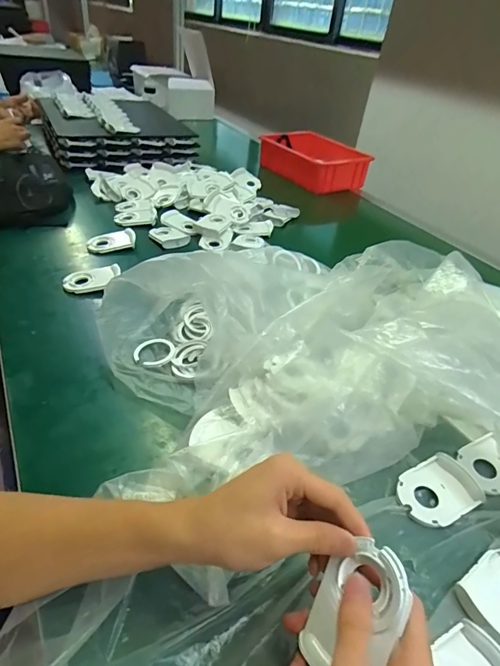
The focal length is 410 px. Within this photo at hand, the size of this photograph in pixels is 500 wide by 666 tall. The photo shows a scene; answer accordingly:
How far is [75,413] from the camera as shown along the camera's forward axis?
0.434 meters

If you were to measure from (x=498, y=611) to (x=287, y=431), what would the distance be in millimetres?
213

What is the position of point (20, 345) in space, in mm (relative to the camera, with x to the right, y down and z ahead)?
(-285, 15, 504)

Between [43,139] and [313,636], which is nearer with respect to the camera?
[313,636]

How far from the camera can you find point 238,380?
0.467m

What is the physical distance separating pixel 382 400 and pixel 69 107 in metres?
1.439

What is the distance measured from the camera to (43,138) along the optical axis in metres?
1.173

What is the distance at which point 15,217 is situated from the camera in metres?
0.768

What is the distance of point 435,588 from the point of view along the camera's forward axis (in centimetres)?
33.6

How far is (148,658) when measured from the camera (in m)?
0.271

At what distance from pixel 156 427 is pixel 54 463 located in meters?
0.101

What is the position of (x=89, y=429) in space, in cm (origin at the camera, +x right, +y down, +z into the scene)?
(-16.6, 9.9, 41.9)

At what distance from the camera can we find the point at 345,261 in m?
0.598

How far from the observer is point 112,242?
743 mm

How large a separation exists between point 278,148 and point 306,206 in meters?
0.227

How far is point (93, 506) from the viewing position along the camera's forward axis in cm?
29.5

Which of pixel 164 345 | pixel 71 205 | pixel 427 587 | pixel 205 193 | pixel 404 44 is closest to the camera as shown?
pixel 427 587

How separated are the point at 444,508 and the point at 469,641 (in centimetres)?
10.7

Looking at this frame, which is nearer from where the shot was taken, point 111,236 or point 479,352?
point 479,352

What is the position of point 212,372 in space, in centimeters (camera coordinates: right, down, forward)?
(-4.6, 4.8, 49.1)

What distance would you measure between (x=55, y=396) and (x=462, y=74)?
1923 millimetres

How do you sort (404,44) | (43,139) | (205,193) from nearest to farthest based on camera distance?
(205,193), (43,139), (404,44)

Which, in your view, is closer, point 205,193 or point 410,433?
point 410,433
